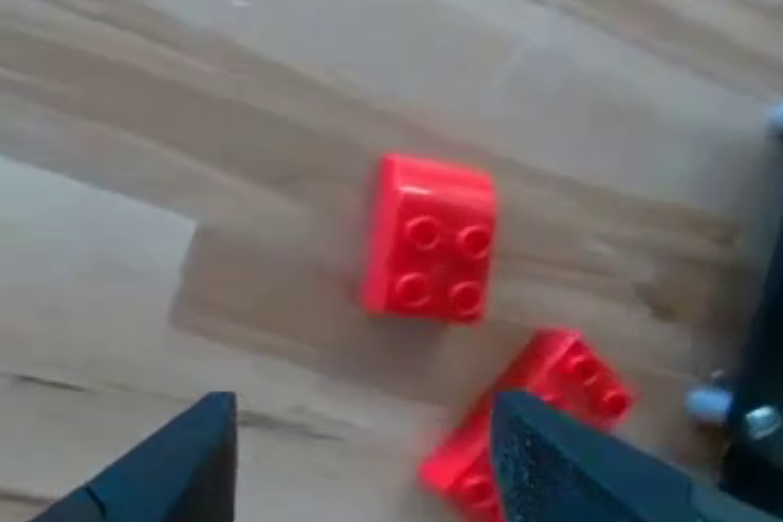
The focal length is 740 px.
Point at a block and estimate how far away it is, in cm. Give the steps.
Location: (433, 223)
Edges: (421, 316), (441, 164)
Size in the image = sqrt((441 - 421)^2 + (316 - 164)^2) = 153 px
Actual size: about 4.7 cm
Distance = focal length * actual size / size in the image = 740 * 4.7 / 153 = 22.7 cm
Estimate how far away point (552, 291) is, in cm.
24.8
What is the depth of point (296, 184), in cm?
22.5
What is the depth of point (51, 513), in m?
0.068
